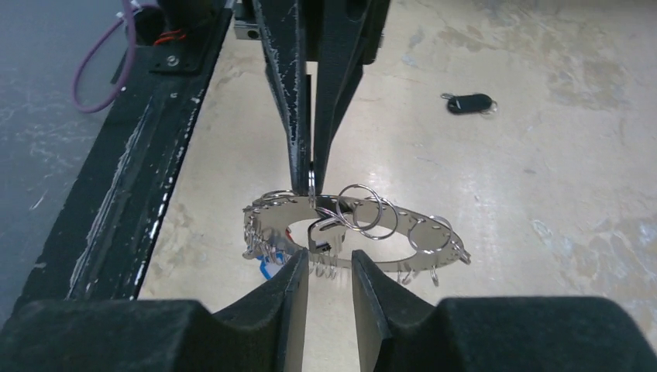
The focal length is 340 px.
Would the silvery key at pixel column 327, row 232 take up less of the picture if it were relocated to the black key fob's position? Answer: Yes
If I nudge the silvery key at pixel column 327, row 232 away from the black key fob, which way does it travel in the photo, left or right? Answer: Left
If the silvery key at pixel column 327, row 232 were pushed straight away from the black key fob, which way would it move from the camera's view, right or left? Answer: Left
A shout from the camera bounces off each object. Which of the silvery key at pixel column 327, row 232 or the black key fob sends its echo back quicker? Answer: The silvery key
